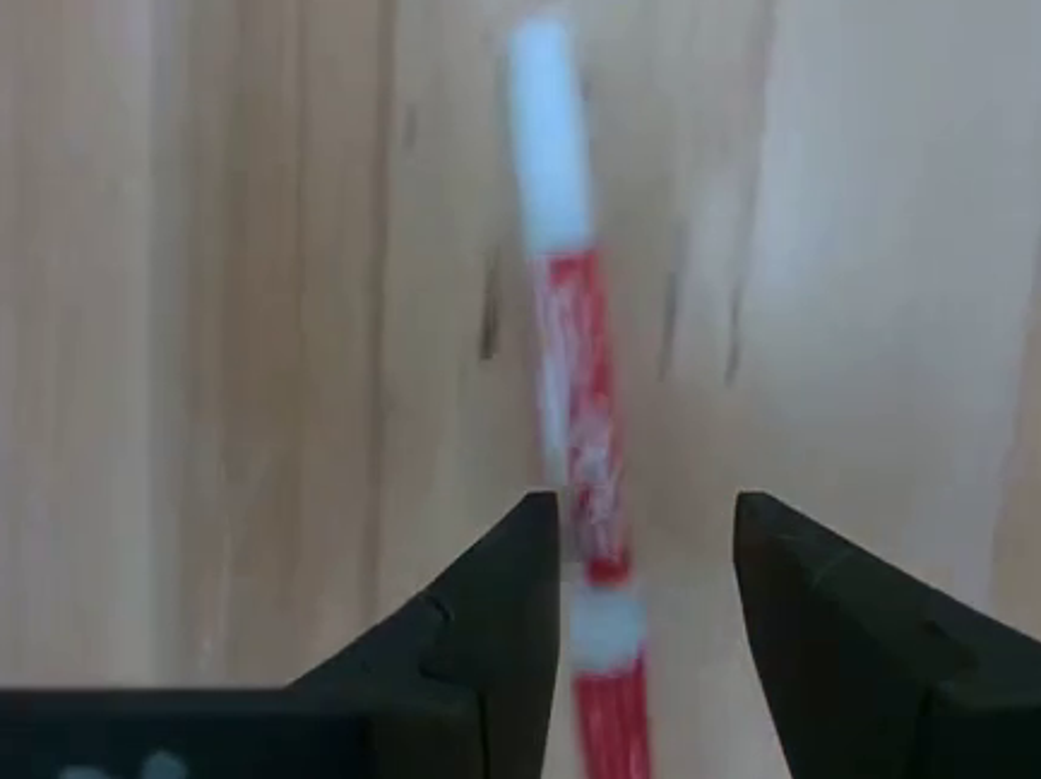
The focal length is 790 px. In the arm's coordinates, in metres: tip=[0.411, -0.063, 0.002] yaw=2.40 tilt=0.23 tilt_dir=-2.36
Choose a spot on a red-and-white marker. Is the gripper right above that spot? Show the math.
Red-and-white marker: at (578, 412)
Going straight down, the gripper lands at: (641, 495)
Offset right in the picture ≈ -0.010 m
Offset up in the picture ≈ 0.014 m
Picture right, in the arm's axes = (cos(yaw), sin(yaw)) = (cos(2.40), sin(2.40)) = (-0.737, 0.675)
Picture up, in the arm's axes = (-sin(yaw), cos(yaw)) = (-0.675, -0.737)
Move = offset right · picture right + offset up · picture up = -0.010 · (-0.737, 0.675) + 0.014 · (-0.675, -0.737) = (-0.002, -0.017) m
Target = tip + move = (0.411, -0.063) + (-0.002, -0.017) = (0.409, -0.080) m
Length of the move = √((-0.002)² + (-0.017)²) = 0.017 m
Lined up (within 0.02 m)? 0.017 < 0.02, so yes
